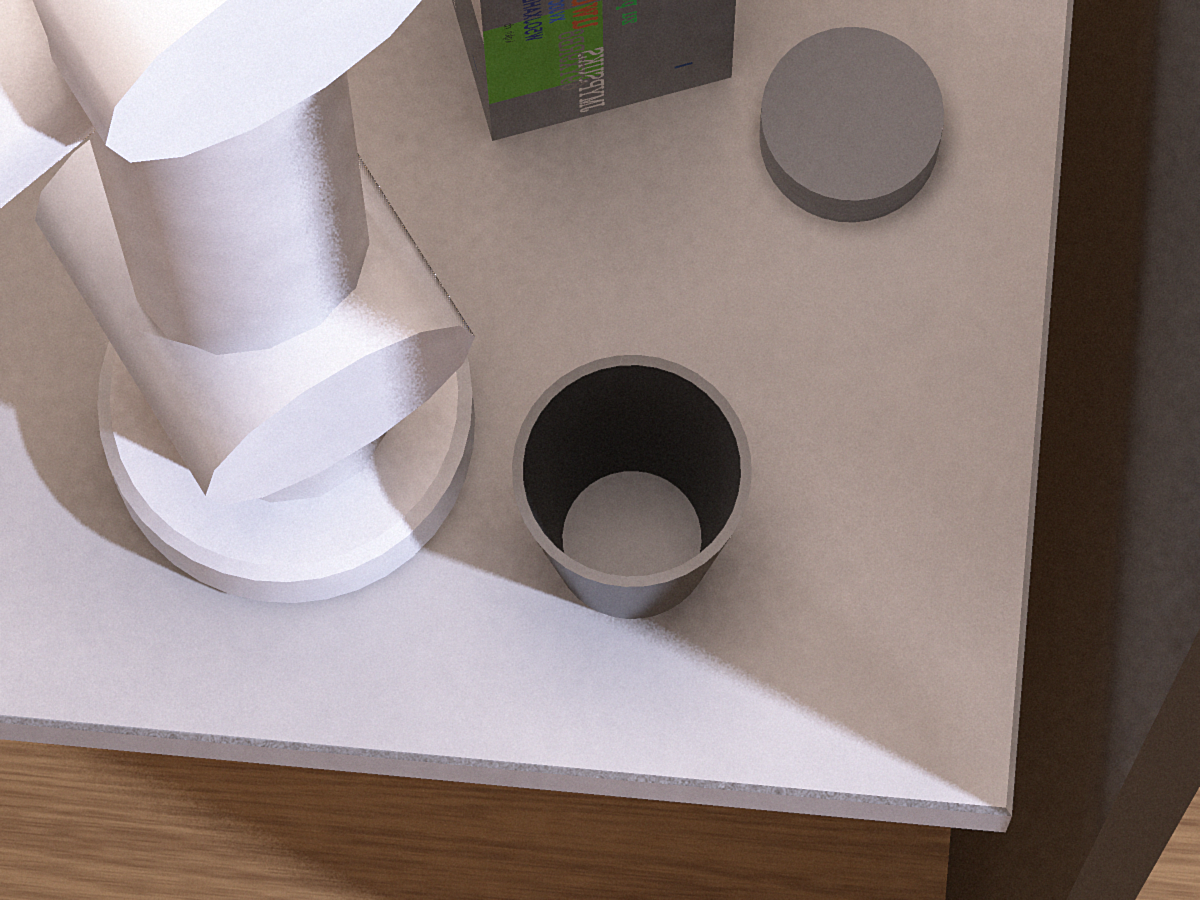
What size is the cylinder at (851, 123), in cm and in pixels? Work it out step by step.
Real size ≈ 5.8 cm
Opposite edges: (846, 221), (857, 27)
Size in pixels = sqrt((857 - 846)^2 + (221 - 27)^2) = 194 px
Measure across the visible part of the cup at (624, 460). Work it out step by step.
Real size ≈ 6.9 cm
Opposite edges: (565, 374), (703, 576)
Size in pixels = sqrt((703 - 565)^2 + (576 - 374)^2) = 245 px
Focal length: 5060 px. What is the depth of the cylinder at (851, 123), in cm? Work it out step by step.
Distance from the camera = focal length * real size / size in pixels = 5060 * 5.8 / 194 = 151.3 cm
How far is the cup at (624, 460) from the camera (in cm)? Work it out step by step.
Distance from the camera = focal length * real size / size in pixels = 5060 * 6.9 / 245 = 142.5 cm
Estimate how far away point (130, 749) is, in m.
1.51
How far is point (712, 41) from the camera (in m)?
1.49
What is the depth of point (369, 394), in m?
1.34
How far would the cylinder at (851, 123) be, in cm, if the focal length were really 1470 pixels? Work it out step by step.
Distance from the camera = focal length * real size / size in pixels = 1470 * 5.8 / 194 = 43.9 cm
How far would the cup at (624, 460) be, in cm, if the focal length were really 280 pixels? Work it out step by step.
Distance from the camera = focal length * real size / size in pixels = 280 * 6.9 / 245 = 7.9 cm
